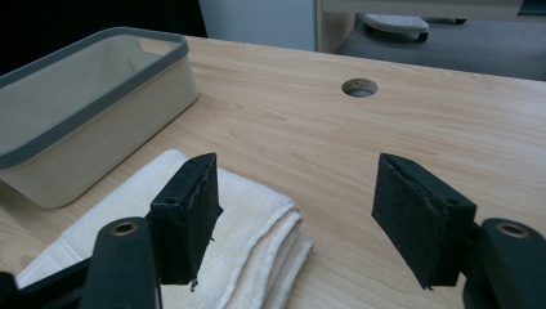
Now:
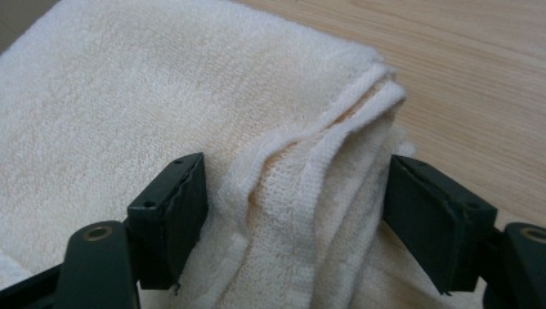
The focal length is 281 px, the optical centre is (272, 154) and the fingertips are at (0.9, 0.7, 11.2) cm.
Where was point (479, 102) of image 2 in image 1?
[350, 215]
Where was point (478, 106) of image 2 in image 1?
[349, 217]
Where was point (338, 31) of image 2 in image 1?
[283, 172]
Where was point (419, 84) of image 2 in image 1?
[322, 205]
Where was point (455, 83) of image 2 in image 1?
[340, 204]
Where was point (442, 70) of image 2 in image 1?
[334, 197]
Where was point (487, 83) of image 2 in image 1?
[355, 204]
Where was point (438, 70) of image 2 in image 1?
[332, 197]
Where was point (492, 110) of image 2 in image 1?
[356, 219]
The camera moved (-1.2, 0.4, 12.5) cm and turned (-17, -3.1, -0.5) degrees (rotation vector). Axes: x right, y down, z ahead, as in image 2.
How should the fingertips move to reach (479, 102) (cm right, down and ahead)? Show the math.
Same point in image 1: (350, 215)
Lens distortion: small
With the camera's turn undone = (350, 215) rotated by (17, 3.1, 0.5) degrees = (365, 132)
Disparity in x = 365 - 479 = -114 px
Pixels from centre = 365 - 272 = 93 px
Depth = (focal length * move right - pixels from centre * move ahead) / disparity = (281 * (-1.2) - 93 * 12.5) / (-114) = (-337.2 - 1162.5) / (-114) = -1499.7 / (-114) = 13.2 cm
Right of the camera = (x - centre x) * depth / focal length = (479 - 272) * 13.2 / 281 = 9.7 cm
Down from the camera = (y - centre y) * depth / focal length = (102 - 154) * 13.2 / 281 = -2.4 cm
From the fingertips = (right, down, depth) - fingertips = (9.7, -2.4, 13.2) - (0.9, 0.7, 11.2) = (8.8, -3.1, 2.0) cm
Between the fingers? no
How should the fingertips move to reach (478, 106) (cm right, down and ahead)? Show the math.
Same point in image 1: (349, 217)
Lens distortion: small
With the camera's turn undone = (349, 217) rotated by (17, 3.1, 0.5) degrees = (364, 134)
Disparity in x = 364 - 478 = -114 px
Pixels from centre = 364 - 272 = 92 px
Depth = (focal length * move right - pixels from centre * move ahead) / disparity = (281 * (-1.2) - 92 * 12.5) / (-114) = (-337.2 - 1150) / (-114) = -1487.2 / (-114) = 13.0 cm
Right of the camera = (x - centre x) * depth / focal length = (478 - 272) * 13.0 / 281 = 9.5 cm
Down from the camera = (y - centre y) * depth / focal length = (106 - 154) * 13.0 / 281 = -2.2 cm
From the fingertips = (right, down, depth) - fingertips = (9.5, -2.2, 13.0) - (0.9, 0.7, 11.2) = (8.6, -2.9, 1.8) cm
Between the fingers? no
